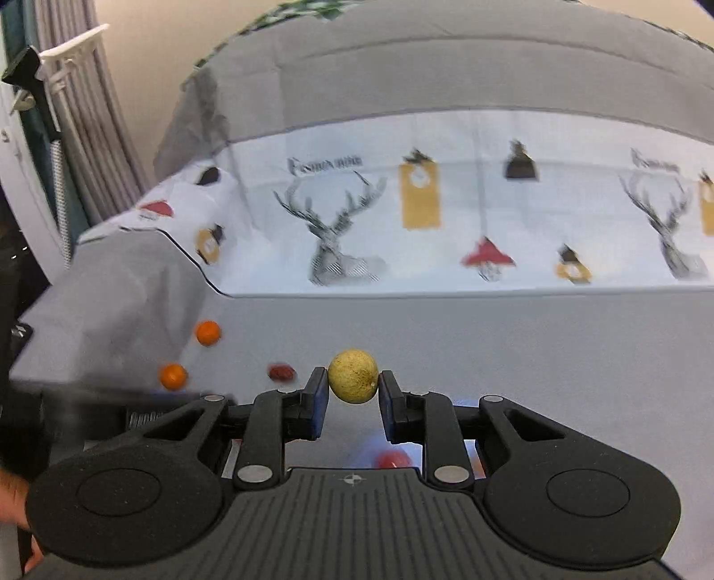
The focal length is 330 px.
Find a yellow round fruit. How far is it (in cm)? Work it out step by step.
Position in the image: (353, 371)
Opposite edges: (353, 349), (353, 403)
Size in pixels = 403 - 349 = 54 px
Real size ~ 2.4 cm
Depth = focal length * real size / size in pixels = 330 * 2.4 / 54 = 14.7 cm
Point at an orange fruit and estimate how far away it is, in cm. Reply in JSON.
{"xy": [174, 375], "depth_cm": 39.4}
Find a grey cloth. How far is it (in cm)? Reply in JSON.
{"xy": [390, 57], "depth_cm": 44.4}
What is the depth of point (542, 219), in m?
0.466
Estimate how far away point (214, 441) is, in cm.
7.5
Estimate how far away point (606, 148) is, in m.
0.406
